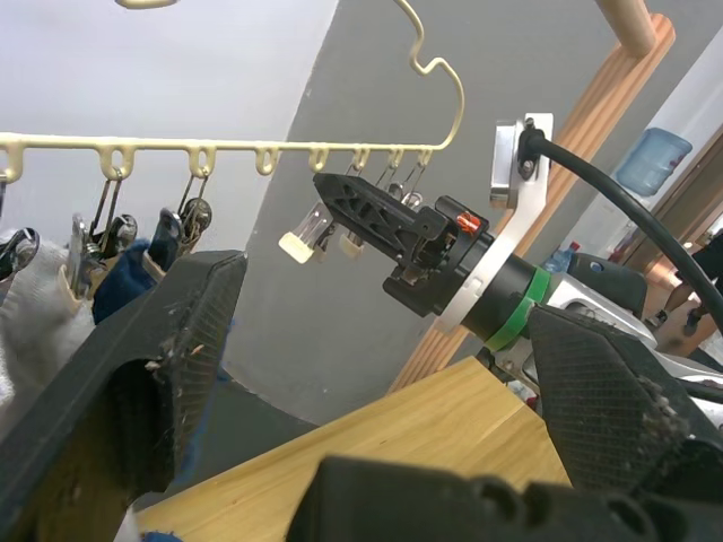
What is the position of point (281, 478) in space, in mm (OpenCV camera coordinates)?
(-69, 185, 394)

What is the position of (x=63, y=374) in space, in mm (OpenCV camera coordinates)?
(-42, 15, 63)

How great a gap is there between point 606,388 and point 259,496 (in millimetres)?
365

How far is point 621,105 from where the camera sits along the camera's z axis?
47.5 cm

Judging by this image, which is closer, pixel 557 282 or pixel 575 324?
pixel 575 324

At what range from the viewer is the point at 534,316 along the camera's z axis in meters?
0.11

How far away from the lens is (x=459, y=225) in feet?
0.72

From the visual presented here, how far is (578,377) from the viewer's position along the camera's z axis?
0.282 ft

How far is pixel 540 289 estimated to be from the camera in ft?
0.72

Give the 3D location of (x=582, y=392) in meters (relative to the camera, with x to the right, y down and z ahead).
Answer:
(0.043, 0.023, 0.084)

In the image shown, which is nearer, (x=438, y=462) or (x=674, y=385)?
(x=674, y=385)

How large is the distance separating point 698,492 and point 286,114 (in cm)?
106.6

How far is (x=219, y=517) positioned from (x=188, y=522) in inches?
0.93

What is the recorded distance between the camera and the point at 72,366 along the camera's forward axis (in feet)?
0.21

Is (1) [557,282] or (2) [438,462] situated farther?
(2) [438,462]

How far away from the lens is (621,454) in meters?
0.07

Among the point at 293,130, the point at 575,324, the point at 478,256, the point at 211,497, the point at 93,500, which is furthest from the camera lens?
the point at 293,130

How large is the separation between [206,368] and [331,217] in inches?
6.32

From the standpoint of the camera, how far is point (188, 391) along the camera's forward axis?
0.230 feet

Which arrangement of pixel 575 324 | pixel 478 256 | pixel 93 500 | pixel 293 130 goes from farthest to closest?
1. pixel 293 130
2. pixel 478 256
3. pixel 575 324
4. pixel 93 500

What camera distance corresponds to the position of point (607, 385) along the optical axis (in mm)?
77

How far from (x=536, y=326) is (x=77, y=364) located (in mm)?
95

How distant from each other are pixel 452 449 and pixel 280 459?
183mm
